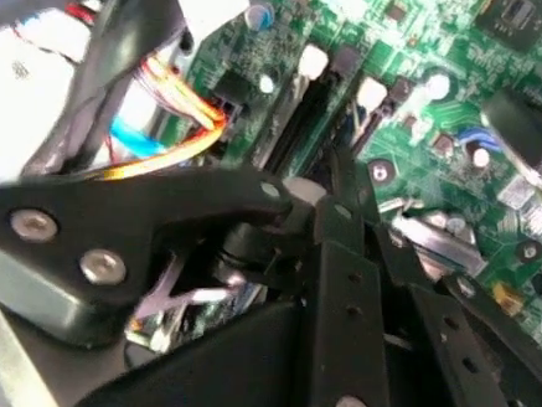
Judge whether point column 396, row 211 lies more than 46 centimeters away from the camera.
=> nope
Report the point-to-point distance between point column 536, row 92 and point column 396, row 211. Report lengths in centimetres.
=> roughly 6.6 centimeters
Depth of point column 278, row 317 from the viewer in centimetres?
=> roughly 8.7 centimeters
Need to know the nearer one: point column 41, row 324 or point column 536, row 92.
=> point column 41, row 324
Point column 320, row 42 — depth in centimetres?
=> roughly 16.5 centimeters
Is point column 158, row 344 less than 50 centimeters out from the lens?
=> yep
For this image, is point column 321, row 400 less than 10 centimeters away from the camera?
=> yep
